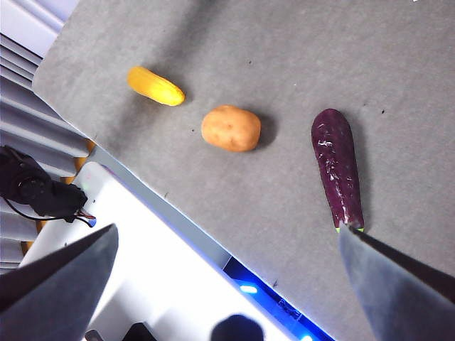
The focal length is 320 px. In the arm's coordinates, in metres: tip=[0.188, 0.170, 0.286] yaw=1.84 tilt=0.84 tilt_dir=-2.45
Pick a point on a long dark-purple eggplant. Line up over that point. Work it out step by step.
Long dark-purple eggplant: pixel (332, 138)
Going straight down, the gripper lands at: (330, 273)
Offset right in the image ≈ 0.024 m
Offset up in the image ≈ 0.146 m
Image right, in the arm's axes = (cos(yaw), sin(yaw)) = (cos(1.84), sin(1.84)) = (-0.266, 0.964)
Image up, in the arm's axes = (-sin(yaw), cos(yaw)) = (-0.964, -0.266)
Move = offset right * image right + offset up * image up = 0.024 * (-0.266, 0.964) + 0.146 * (-0.964, -0.266) = (-0.147, -0.016) m
Goal = tip + move = (0.188, 0.170) + (-0.147, -0.016) = (0.041, 0.154) m
Length of the move = sqrt((-0.147)^2 + (-0.016)^2) = 0.148 m
Lined up before the move (within 0.02 m)? 0.148 >= 0.02, so no
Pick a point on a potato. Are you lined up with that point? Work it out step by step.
Potato: pixel (231, 128)
Going straight down, the gripper lands at: (330, 273)
Offset right in the image ≈ -0.101 m
Offset up in the image ≈ 0.180 m
Image right, in the arm's axes = (cos(yaw), sin(yaw)) = (cos(1.84), sin(1.84)) = (-0.266, 0.964)
Image up, in the arm's axes = (-sin(yaw), cos(yaw)) = (-0.964, -0.266)
Move = offset right * image right + offset up * image up = -0.101 * (-0.266, 0.964) + 0.180 * (-0.964, -0.266) = (-0.147, -0.145) m
Goal = tip + move = (0.188, 0.170) + (-0.147, -0.145) = (0.041, 0.025) m
Length of the move = sqrt((-0.147)^2 + (-0.145)^2) = 0.206 m
Lined up (within 0.02 m)? 0.206 >= 0.02, so no
